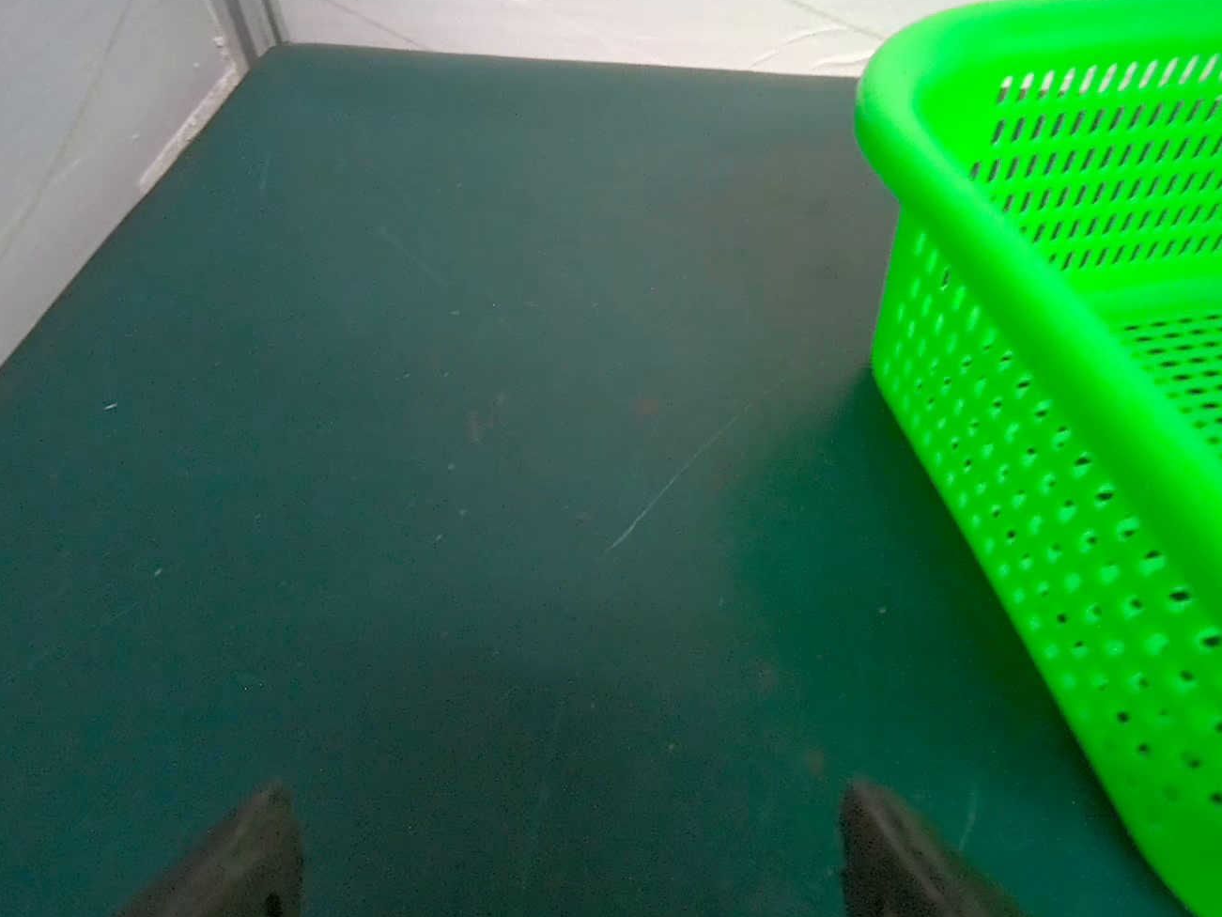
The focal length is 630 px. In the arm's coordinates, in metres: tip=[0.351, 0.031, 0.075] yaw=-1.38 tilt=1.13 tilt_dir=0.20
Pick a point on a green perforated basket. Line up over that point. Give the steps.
Green perforated basket: pixel (1181, 350)
Going straight down, the gripper lands at: (575, 881)
Offset right in the picture ≈ 0.225 m
Offset up in the picture ≈ 0.156 m
Picture right, in the arm's axes = (cos(yaw), sin(yaw)) = (cos(-1.38), sin(-1.38)) = (0.190, -0.982)
Picture up, in the arm's axes = (-sin(yaw), cos(yaw)) = (0.982, 0.190)
Move = offset right × picture right + offset up × picture up = 0.225 × (0.190, -0.982) + 0.156 × (0.982, 0.190) = (0.196, -0.191) m
New position = tip + move = (0.351, 0.031) + (0.196, -0.191) = (0.547, -0.160) m
Length of the move = √(0.196² + (-0.191)²) = 0.274 m
Already lined up (within 0.02 m)? 0.274 ≥ 0.02, so no
